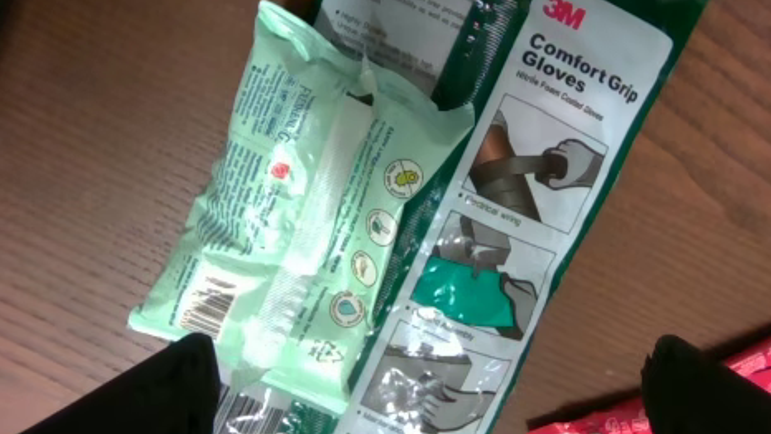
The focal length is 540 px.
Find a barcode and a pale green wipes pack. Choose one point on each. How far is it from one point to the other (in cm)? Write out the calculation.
Barcode: pixel (212, 297), depth ≈ 18.6 cm
Pale green wipes pack: pixel (341, 143), depth ≈ 17.5 cm
Gap in the image plane ≈ 7.1 cm
Depth gap = 18.6 - 17.5 = 1.1 cm
Total distance = √(gap in the image plane² + depth gap²) = √(7.1² + 1.1²) = 7.2 cm
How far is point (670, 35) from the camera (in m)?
0.210
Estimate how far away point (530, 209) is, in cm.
20.7
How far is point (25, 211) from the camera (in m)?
0.205
